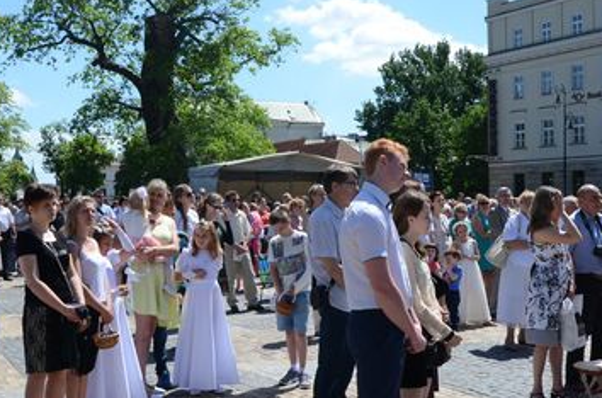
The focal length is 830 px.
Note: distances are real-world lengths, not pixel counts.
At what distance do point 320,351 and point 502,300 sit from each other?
4774 millimetres

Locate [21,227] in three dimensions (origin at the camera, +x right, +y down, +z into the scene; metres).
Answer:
(-2.15, 0.22, 6.33)

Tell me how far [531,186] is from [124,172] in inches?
1510

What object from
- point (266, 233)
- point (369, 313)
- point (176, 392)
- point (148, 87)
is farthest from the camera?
point (148, 87)

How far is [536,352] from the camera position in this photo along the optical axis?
753cm

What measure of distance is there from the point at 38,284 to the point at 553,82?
62.5 metres

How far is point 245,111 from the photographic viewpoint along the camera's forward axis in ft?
129

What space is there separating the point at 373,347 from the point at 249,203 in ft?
60.3

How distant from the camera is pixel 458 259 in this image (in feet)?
41.3

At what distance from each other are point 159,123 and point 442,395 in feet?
104

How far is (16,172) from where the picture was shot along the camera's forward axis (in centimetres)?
6771

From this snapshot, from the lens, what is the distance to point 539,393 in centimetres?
745

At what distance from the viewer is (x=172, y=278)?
8.32 metres

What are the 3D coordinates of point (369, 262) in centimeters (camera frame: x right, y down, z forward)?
(36, 33, 433)

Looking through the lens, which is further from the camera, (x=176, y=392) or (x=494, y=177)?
(x=494, y=177)

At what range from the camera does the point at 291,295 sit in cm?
828

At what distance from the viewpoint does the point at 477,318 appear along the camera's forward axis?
12.8 metres

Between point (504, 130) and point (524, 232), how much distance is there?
2349 inches

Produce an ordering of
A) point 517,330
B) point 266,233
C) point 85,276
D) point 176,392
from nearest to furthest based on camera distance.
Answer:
point 85,276, point 176,392, point 517,330, point 266,233

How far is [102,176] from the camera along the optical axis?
241ft

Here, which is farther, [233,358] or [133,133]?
[133,133]

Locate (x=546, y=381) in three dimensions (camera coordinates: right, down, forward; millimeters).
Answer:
(2514, 1872, 8497)

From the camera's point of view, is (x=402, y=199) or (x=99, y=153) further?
(x=99, y=153)
